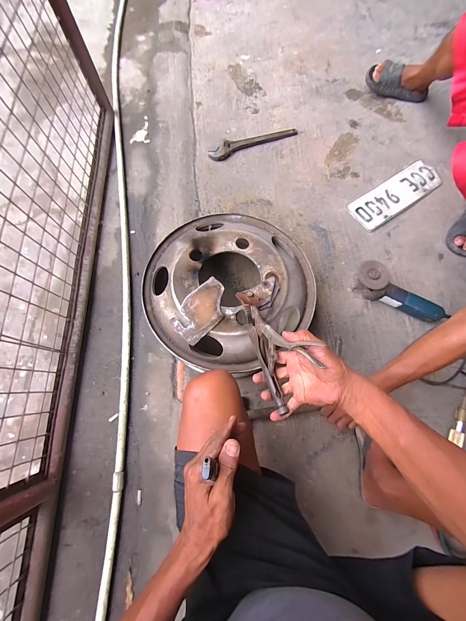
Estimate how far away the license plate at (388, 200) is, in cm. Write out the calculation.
Edge pixels: (355, 220), (435, 170)
Actual size parallel to the image plane ≈ 35.4 cm
Apparent size = √((435 - 355)² + (220 - 170)²) = 94 px
Focal length ≈ 240 px
Distance from the camera = focal length × actual size / apparent size = 240 × 35.4 / 94 = 90.4 cm
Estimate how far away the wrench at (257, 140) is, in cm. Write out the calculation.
Edge pixels: (210, 159), (296, 129)
Actual size parallel to the image plane ≈ 37.1 cm
Apparent size = √((296 - 210)² + (159 - 129)²) = 91 px
Distance from the camera = focal length × actual size / apparent size = 240 × 37.1 / 91 = 97.8 cm
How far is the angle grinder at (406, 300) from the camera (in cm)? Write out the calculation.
Edge pixels: (360, 266), (438, 321)
Actual size parallel to the image plane ≈ 29.5 cm
Apparent size = √((438 - 360)² + (321 - 266)²) = 95 px
Distance from the camera = focal length × actual size / apparent size = 240 × 29.5 / 95 = 74.5 cm
